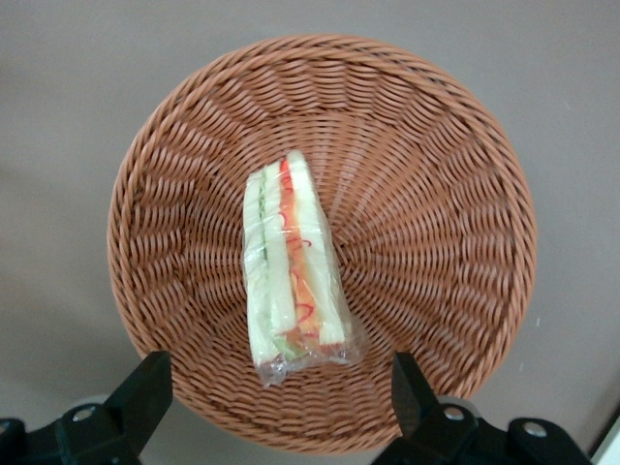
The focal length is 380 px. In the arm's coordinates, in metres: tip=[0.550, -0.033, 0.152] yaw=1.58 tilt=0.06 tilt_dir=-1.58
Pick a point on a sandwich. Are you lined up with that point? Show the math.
Sandwich: at (292, 272)
Where the gripper would land: (290, 335)
Error right in the picture ≈ -0.001 m
Error up in the picture ≈ 0.025 m
Picture right, in the arm's axes = (cos(yaw), sin(yaw)) = (cos(1.58), sin(1.58)) = (-0.009, 1.000)
Picture up, in the arm's axes = (-sin(yaw), cos(yaw)) = (-1.000, -0.009)
Move = error right × picture right + error up × picture up = -0.001 × (-0.009, 1.000) + 0.025 × (-1.000, -0.009) = (-0.025, -0.001) m
New position = tip + move = (0.550, -0.033) + (-0.025, -0.001) = (0.525, -0.034) m
Distance to move = √((-0.025)² + (-0.001)²) = 0.025 m
Lined up (within 0.02 m)? 0.025 ≥ 0.02, so no
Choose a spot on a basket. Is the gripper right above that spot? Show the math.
Basket: at (194, 145)
Where the gripper would land: (290, 335)
Error right in the picture ≈ -0.079 m
Error up in the picture ≈ 0.100 m
Picture right, in the arm's axes = (cos(yaw), sin(yaw)) = (cos(1.58), sin(1.58)) = (-0.009, 1.000)
Picture up, in the arm's axes = (-sin(yaw), cos(yaw)) = (-1.000, -0.009)
Move = error right × picture right + error up × picture up = -0.079 × (-0.009, 1.000) + 0.100 × (-1.000, -0.009) = (-0.099, -0.080) m
New position = tip + move = (0.550, -0.033) + (-0.099, -0.080) = (0.451, -0.113) m
Distance to move = √((-0.099)² + (-0.080)²) = 0.127 m
Lined up (within 0.02 m)? 0.127 ≥ 0.02, so no
